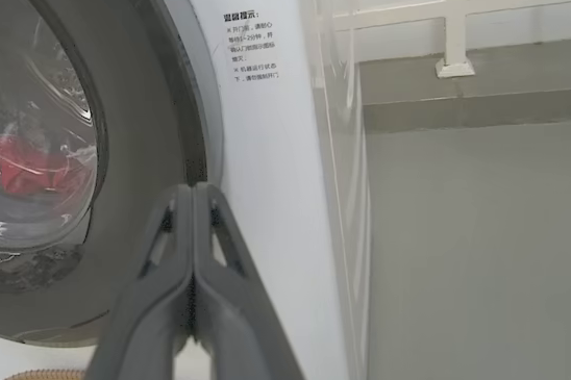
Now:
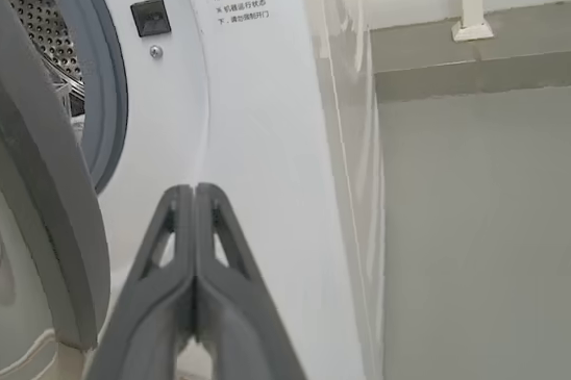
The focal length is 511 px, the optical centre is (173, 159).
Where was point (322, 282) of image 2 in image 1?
[315, 304]
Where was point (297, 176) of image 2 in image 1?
[297, 210]
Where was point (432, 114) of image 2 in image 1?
[417, 145]
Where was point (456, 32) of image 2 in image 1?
[440, 69]
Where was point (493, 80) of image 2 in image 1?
[474, 116]
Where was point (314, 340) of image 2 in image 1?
[306, 356]
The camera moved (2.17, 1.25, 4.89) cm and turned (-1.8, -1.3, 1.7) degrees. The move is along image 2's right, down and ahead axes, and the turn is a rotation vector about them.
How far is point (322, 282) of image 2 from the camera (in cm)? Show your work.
In image 1: (315, 304)
Lens distortion: small
Without the rotation = (315, 304) rotated by (1.8, 1.3, -1.7) degrees = (330, 283)
Parallax in x = 330 - 322 = 8 px, too small to triangulate
Estimated depth ~ 37.8 cm
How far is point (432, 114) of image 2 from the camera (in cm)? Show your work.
In image 1: (417, 145)
Lens distortion: small
Without the rotation = (417, 145) rotated by (1.8, 1.3, -1.7) degrees = (431, 121)
Parallax in y = 121 - 114 = 7 px, too small to triangulate
Estimated depth ~ 105.4 cm
